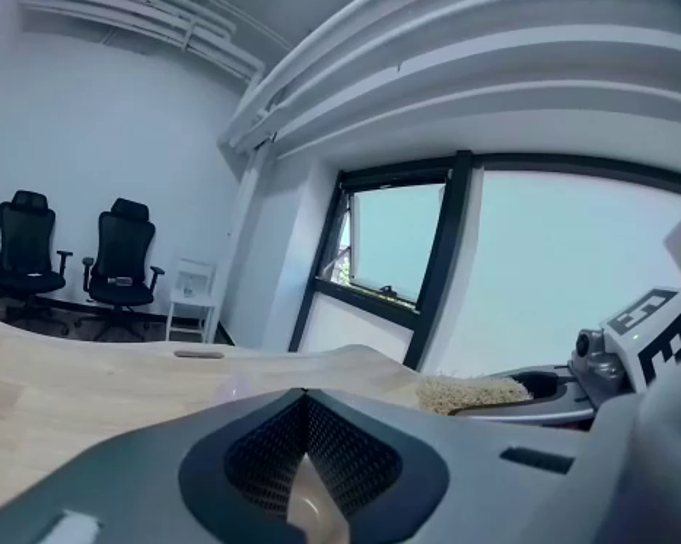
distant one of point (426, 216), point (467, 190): point (426, 216)
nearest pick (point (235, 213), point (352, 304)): point (352, 304)
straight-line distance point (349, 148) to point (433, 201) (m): 0.63
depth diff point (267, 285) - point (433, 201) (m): 0.35
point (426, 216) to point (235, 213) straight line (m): 1.62
